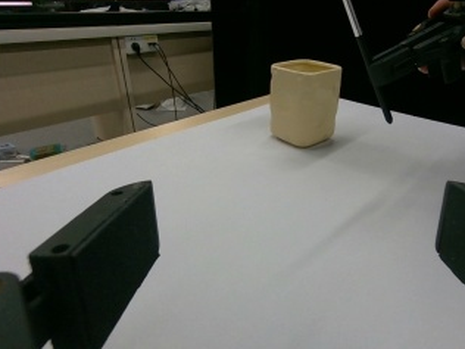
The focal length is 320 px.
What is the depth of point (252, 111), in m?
0.627
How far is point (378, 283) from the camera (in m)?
0.259
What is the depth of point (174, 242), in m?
0.291
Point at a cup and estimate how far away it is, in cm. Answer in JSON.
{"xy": [305, 81], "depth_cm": 42.8}
